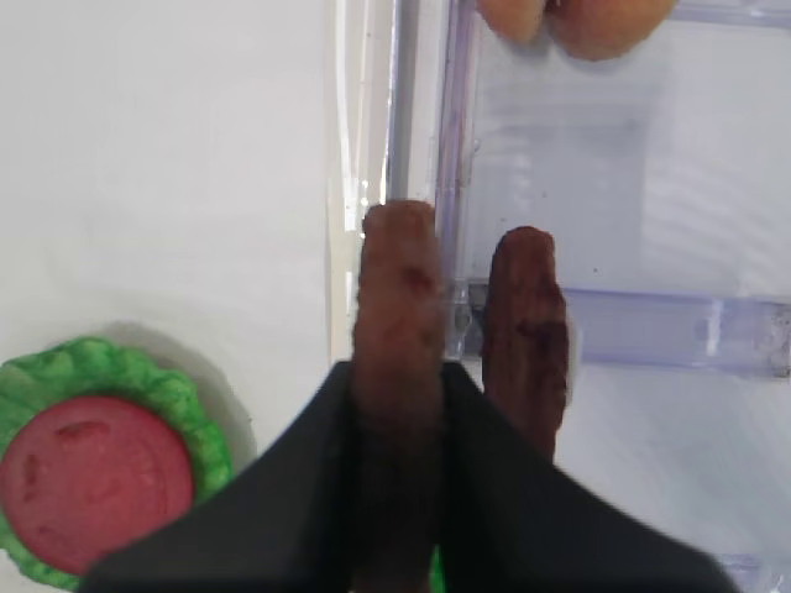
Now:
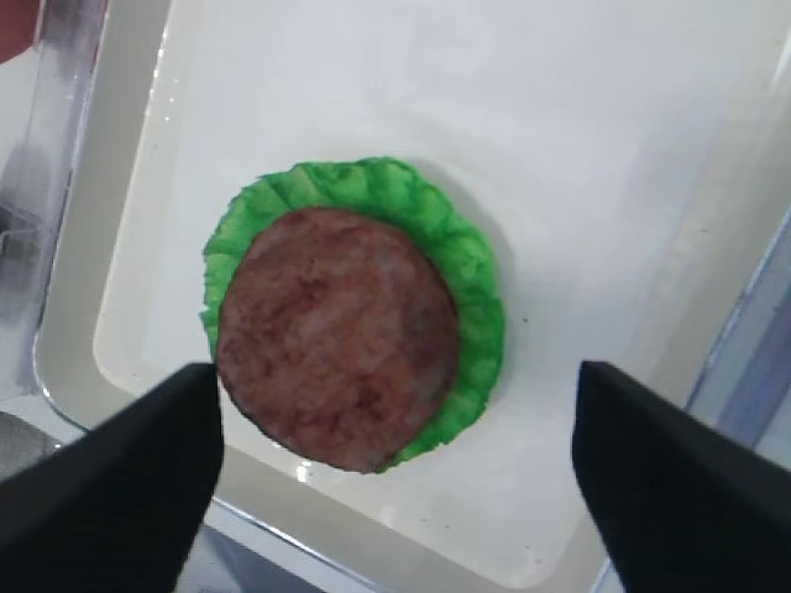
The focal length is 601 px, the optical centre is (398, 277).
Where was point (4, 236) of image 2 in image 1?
out of view
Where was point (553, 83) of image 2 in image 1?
[201, 239]
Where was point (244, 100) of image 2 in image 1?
out of view
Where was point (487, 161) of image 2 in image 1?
[174, 308]
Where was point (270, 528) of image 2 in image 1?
out of view
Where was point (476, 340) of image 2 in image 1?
[204, 455]
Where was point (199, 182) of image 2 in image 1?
out of view
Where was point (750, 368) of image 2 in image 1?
hidden
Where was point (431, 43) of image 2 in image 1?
[96, 231]
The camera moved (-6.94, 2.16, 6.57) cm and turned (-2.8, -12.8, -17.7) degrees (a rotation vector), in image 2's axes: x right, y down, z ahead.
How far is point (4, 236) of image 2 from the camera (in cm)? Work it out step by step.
In image 1: out of view, so can't triangulate
Depth by eye ≈ 28.4 cm
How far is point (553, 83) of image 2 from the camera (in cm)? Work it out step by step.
In image 1: (201, 239)
Lens distortion: small
Corrected for the turn = (201, 239) rotated by (2.8, 12.8, 17.7) degrees = (363, 176)
Shift in x = 363 - 553 = -190 px
Pixels from centre = 363 - 398 = -35 px
Depth = (focal length × move right - pixels from centre × move ahead) / shift = (601 × (-6.94) - (-35) × 6.57) / (-190) = (-4170.94 - (-229.95)) / (-190) = -3940.99 / (-190) = 20.7 cm
